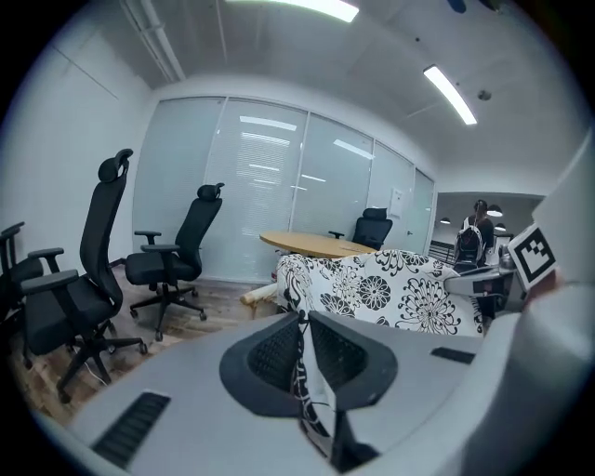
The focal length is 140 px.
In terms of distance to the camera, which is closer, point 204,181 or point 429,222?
point 204,181

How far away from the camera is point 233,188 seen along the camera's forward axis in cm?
148.3

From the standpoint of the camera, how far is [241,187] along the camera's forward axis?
150.1 centimetres

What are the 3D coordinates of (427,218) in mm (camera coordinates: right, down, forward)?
(2715, -440, 2354)

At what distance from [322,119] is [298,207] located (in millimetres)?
1284

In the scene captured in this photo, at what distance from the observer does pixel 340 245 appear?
1068 mm

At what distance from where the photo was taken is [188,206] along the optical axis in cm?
137.9

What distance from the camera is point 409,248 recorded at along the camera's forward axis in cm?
233.1

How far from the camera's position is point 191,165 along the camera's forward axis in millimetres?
1304

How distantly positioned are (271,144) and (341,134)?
38.71 inches

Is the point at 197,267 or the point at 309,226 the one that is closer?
the point at 197,267

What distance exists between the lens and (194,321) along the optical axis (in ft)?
2.85

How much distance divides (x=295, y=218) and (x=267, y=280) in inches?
34.37

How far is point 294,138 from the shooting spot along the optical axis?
152.5 cm

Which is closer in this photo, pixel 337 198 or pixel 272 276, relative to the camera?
pixel 272 276

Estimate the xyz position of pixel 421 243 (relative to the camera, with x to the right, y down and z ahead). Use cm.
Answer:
(259.6, 7.5, 242.5)

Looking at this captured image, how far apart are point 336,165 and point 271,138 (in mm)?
899

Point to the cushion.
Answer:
(381, 288)
